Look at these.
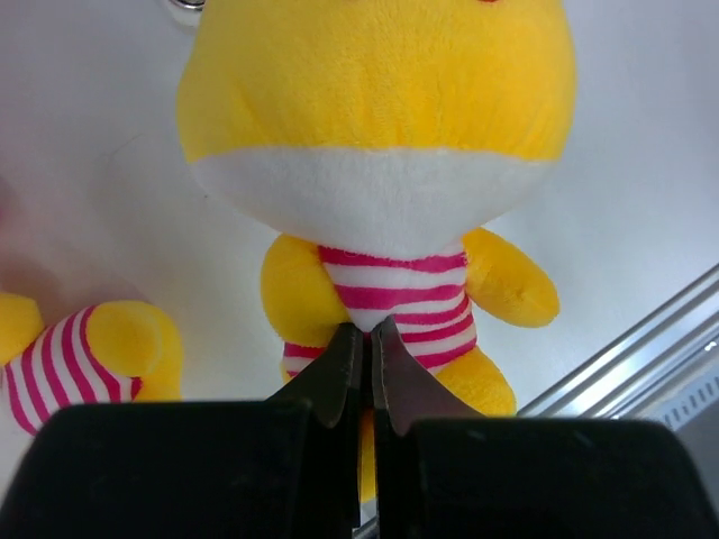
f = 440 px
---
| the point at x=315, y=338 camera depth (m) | 0.135 |
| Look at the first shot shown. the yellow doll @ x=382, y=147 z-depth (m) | 0.099 |
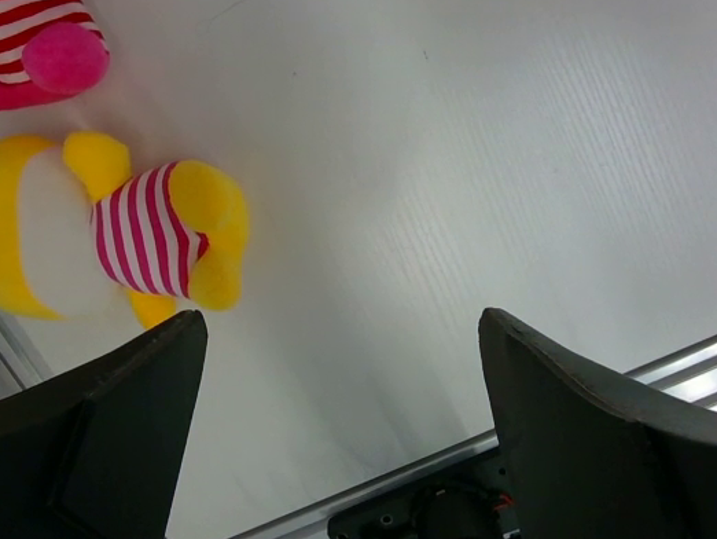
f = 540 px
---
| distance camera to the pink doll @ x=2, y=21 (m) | 0.275 |
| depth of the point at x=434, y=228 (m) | 0.377 |
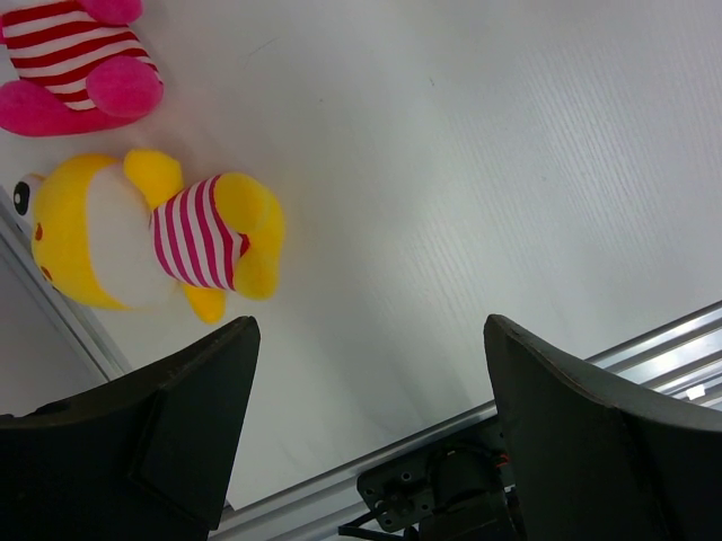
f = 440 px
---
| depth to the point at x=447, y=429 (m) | 0.414 |
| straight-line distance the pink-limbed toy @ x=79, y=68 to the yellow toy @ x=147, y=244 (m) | 0.119 |
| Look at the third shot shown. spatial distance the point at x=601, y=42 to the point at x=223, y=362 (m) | 0.356 |
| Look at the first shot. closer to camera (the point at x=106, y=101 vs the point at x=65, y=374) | point at x=65, y=374 |
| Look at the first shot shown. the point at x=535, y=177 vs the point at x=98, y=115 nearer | point at x=535, y=177 |
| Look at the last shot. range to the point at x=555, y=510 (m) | 0.091 |
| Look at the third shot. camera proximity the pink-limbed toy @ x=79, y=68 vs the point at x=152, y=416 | point at x=152, y=416 |
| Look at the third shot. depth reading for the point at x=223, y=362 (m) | 0.115 |
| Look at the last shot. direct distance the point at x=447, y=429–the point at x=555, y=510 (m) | 0.340 |
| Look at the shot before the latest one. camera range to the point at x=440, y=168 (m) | 0.366 |
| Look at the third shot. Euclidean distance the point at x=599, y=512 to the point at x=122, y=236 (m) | 0.310 |
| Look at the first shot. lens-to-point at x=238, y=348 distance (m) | 0.324 |
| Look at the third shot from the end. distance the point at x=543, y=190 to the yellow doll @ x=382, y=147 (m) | 0.291 |
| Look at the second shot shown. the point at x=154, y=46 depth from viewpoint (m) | 0.339 |
